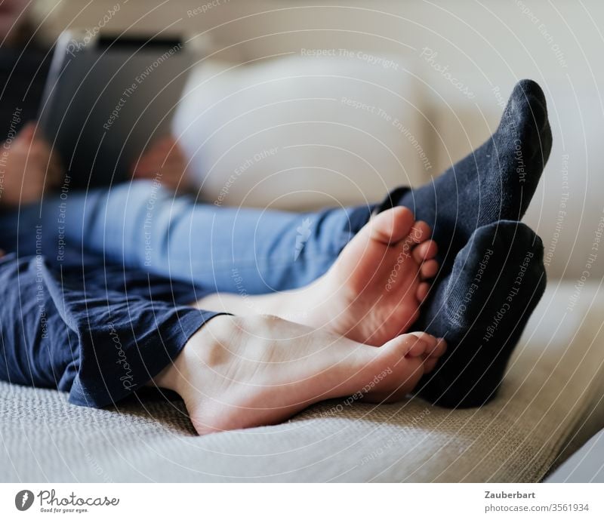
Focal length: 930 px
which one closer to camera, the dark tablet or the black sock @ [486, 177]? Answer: black sock
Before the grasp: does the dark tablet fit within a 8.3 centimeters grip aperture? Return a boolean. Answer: false
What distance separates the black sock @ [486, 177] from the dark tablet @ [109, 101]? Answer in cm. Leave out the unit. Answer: 67.3
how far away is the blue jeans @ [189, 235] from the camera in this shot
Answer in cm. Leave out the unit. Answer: 102.5
